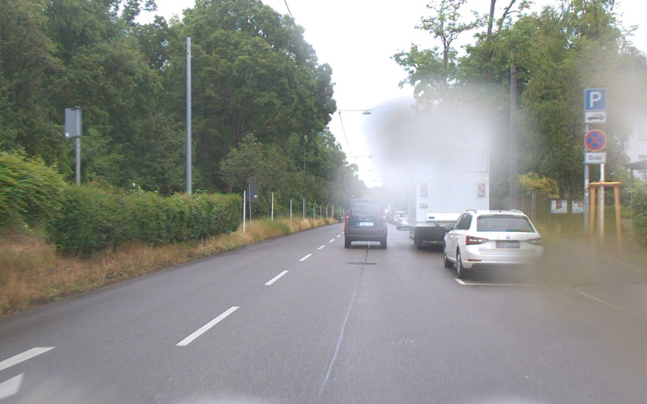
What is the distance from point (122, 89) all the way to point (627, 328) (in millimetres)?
33332

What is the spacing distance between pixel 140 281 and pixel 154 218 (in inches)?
148

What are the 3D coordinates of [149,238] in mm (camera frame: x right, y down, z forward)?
(-4618, 919, 18630)

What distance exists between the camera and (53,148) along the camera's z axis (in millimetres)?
30322

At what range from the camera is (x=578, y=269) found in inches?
535

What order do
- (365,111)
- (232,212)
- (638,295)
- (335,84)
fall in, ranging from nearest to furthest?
(638,295) < (232,212) < (365,111) < (335,84)

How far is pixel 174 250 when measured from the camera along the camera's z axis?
64.4ft

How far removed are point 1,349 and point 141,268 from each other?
8.65m

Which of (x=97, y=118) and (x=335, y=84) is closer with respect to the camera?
(x=97, y=118)

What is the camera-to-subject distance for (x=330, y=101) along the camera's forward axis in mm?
56706

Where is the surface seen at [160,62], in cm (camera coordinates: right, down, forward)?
(-1182, -963, 5080)

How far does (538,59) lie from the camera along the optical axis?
32559 mm

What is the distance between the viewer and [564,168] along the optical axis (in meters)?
37.0

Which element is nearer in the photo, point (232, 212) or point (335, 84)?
point (232, 212)

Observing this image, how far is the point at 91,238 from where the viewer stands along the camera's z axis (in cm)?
1460

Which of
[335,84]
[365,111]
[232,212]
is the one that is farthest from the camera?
[335,84]

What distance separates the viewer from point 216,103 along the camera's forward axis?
5665 cm

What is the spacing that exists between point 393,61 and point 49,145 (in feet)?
85.9

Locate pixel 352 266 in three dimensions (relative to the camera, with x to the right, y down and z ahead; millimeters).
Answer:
(759, 1596, 18002)

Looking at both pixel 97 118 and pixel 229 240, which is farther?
pixel 97 118

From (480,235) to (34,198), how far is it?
849 centimetres

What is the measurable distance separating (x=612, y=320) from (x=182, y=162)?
37794mm

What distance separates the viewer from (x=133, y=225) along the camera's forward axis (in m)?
17.2
